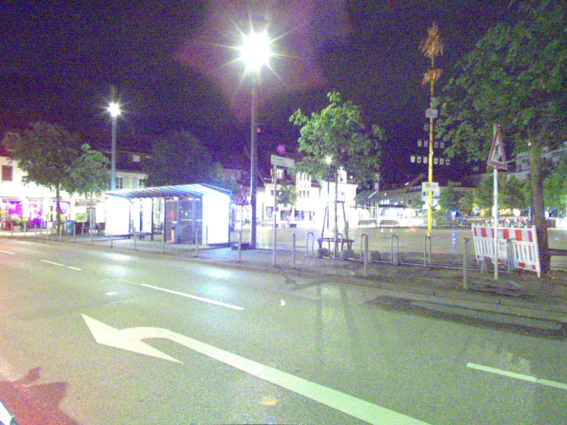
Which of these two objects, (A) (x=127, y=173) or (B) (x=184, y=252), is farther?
(A) (x=127, y=173)

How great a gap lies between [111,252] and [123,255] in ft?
4.00

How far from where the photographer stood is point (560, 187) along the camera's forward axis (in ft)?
162

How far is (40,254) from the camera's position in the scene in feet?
42.7

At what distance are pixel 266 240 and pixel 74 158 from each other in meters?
16.7

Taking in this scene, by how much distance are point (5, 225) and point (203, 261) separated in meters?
32.1

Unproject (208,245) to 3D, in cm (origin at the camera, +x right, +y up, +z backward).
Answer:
(-305, -129, -1415)

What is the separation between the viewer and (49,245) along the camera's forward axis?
1752cm

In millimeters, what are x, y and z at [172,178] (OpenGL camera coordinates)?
(-10132, 2993, -31633)

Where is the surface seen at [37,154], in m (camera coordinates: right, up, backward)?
(-17.10, 3.89, -23.39)

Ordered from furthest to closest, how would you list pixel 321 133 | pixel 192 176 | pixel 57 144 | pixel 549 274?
pixel 192 176
pixel 57 144
pixel 321 133
pixel 549 274

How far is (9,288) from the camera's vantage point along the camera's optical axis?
676 cm

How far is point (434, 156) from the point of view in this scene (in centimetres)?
2408

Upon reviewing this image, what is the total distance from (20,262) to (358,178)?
11.6 m

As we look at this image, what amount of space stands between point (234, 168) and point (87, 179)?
2799 cm

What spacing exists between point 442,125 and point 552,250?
3562mm

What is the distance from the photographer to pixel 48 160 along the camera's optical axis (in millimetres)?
24196

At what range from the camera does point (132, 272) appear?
351 inches

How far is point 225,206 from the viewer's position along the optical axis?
14942 millimetres

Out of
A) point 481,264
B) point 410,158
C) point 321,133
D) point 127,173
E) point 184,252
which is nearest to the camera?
point 481,264

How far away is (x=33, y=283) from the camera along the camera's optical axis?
23.8 ft

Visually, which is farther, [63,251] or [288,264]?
[63,251]

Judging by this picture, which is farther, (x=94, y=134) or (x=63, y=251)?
(x=94, y=134)
